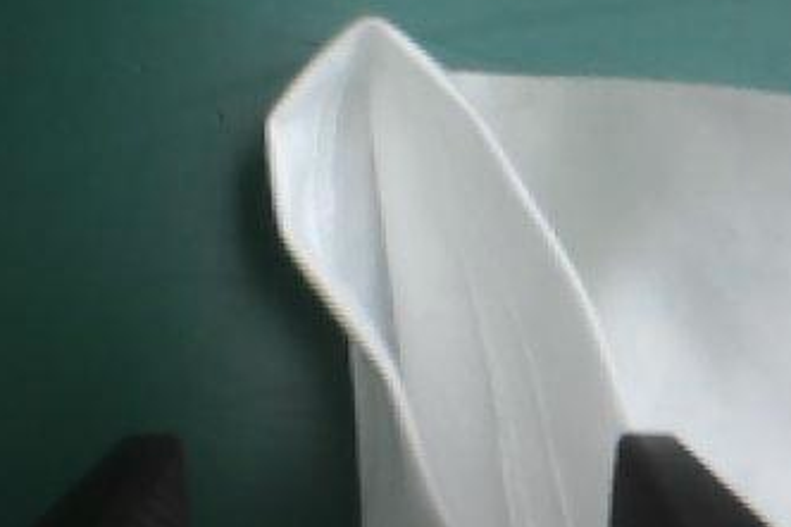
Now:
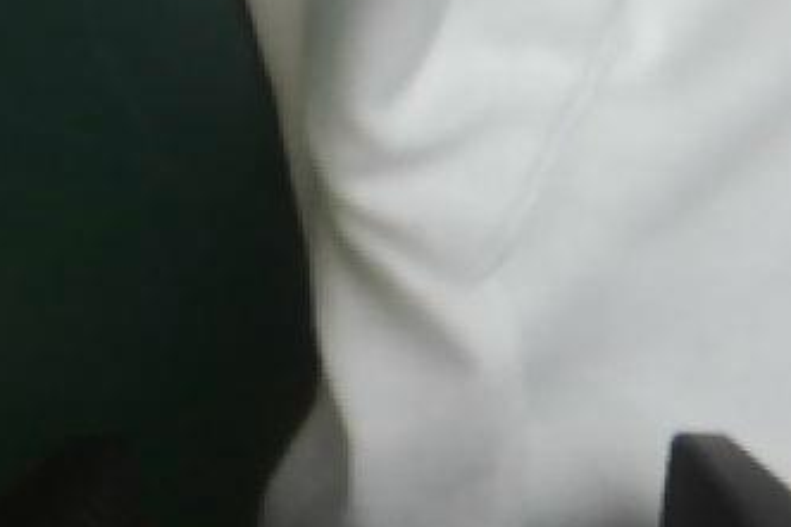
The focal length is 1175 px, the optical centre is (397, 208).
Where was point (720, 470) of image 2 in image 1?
on the gripper
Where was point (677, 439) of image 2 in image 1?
on the gripper
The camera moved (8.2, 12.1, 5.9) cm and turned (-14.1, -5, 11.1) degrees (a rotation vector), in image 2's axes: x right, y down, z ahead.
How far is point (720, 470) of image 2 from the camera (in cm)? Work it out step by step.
Match in image 1: it moves with the camera, so can't triangulate
Estimated depth ~ 10.6 cm
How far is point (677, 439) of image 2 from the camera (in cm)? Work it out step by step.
Match in image 1: it moves with the camera, so can't triangulate
Estimated depth ~ 11.7 cm
